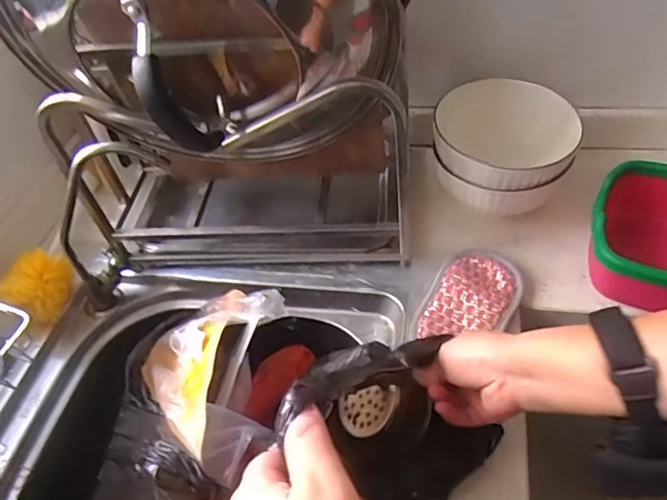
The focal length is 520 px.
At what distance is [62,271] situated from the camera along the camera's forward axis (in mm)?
579

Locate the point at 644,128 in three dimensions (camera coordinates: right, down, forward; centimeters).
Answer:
(37.8, -14.8, 62.1)

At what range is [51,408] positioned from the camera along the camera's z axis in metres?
0.563

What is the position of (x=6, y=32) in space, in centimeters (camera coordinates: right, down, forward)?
(-27.0, -18.0, 44.6)

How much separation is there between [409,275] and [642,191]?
0.267m

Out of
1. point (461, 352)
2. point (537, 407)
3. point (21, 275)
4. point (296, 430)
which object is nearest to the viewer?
point (296, 430)

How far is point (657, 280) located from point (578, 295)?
8.4 cm

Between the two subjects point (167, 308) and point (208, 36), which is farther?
point (167, 308)

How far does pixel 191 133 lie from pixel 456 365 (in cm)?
26.9

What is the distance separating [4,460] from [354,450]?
1.095ft

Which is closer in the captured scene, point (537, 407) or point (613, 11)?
point (537, 407)

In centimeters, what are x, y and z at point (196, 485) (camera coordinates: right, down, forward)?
(-8.7, 15.0, 33.7)

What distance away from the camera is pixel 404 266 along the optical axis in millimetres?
577

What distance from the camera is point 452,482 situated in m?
0.422

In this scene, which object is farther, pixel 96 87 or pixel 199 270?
pixel 199 270

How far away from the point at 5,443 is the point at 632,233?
0.681 metres

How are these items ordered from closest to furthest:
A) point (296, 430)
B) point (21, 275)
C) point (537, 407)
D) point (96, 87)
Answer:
point (296, 430) → point (537, 407) → point (96, 87) → point (21, 275)

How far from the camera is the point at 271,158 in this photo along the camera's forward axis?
0.563 metres

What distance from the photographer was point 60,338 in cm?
58.3

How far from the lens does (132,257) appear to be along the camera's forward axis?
61.3 centimetres

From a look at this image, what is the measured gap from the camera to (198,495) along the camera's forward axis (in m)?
0.337

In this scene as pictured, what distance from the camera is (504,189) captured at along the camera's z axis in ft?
1.749

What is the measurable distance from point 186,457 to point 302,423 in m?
0.159
